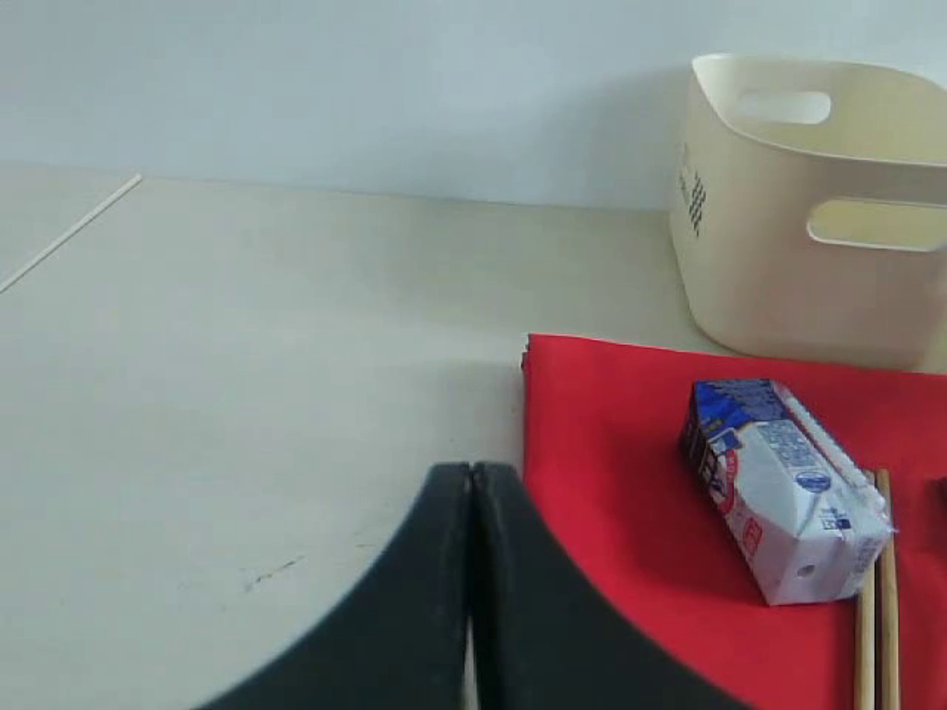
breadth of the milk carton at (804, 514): 0.060 meters
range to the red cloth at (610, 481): 0.370 meters
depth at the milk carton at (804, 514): 0.302 meters
